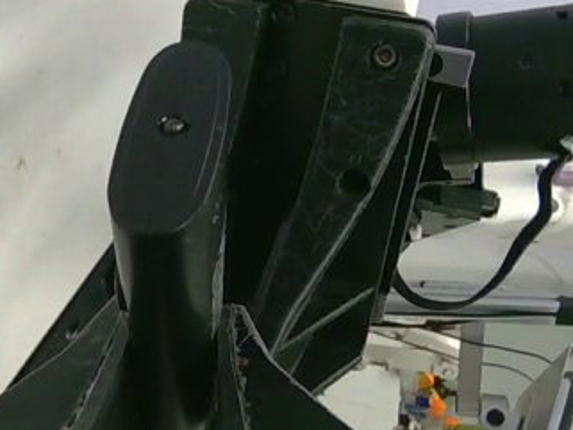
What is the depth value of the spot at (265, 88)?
199 millimetres
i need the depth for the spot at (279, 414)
86 millimetres
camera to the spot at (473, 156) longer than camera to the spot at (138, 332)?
Yes
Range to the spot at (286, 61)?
198 millimetres
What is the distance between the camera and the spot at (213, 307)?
110 millimetres
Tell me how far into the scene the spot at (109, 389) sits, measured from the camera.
91 millimetres
